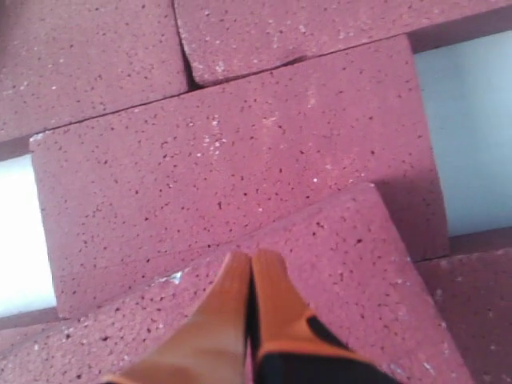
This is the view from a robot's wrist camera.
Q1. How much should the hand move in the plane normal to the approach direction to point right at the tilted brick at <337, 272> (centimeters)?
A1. You'd move 3.5 centimeters right and 2.4 centimeters down.

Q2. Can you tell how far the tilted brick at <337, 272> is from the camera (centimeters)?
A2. Somewhere near 16.5 centimeters.

